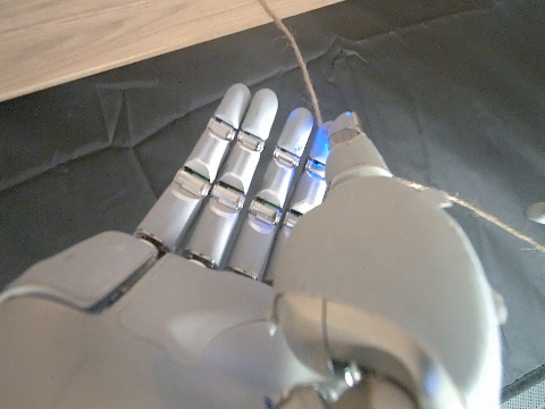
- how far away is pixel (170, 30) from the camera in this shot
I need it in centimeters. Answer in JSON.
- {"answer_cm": 34.6}
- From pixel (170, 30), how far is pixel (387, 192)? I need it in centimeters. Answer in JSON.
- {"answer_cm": 39.6}
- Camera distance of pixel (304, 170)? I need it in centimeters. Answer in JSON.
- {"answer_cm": 12.7}
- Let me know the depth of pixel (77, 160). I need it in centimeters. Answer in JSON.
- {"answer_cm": 37.3}
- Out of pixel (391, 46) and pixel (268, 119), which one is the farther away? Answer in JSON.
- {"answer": "pixel (391, 46)"}
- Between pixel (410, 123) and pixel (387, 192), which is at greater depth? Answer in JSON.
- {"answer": "pixel (410, 123)"}
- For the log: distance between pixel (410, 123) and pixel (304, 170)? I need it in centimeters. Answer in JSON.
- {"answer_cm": 46.8}
